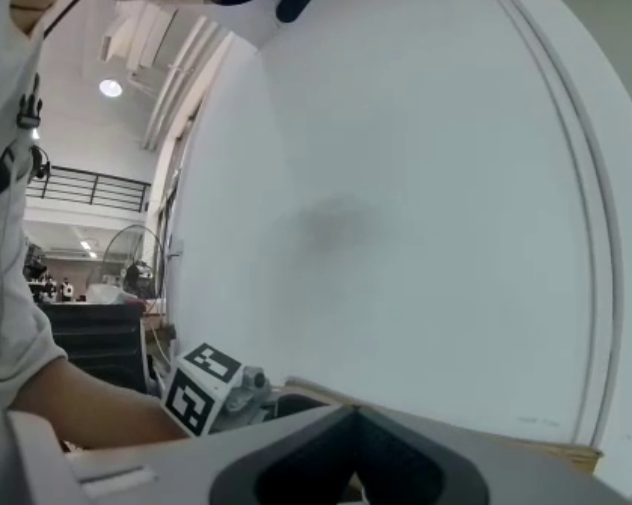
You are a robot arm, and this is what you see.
The surface at column 231, row 137 is less than 2 m from camera, true?
yep

Depth check: which is nearer the camera, the surface at column 249, row 204 or the surface at column 486, row 326?
the surface at column 486, row 326

For this photo, is the surface at column 423, row 219 or the surface at column 466, row 279 closer to the camera?
the surface at column 466, row 279

Need the farther of the surface at column 543, row 348 and the surface at column 230, row 315 from the camera.
the surface at column 230, row 315

Checking: how far is the surface at column 423, row 219 from the surface at column 249, row 204?
0.627 m

In three-dimensional space, how far apart are the surface at column 230, row 315 and the surface at column 231, row 137?
0.881 m

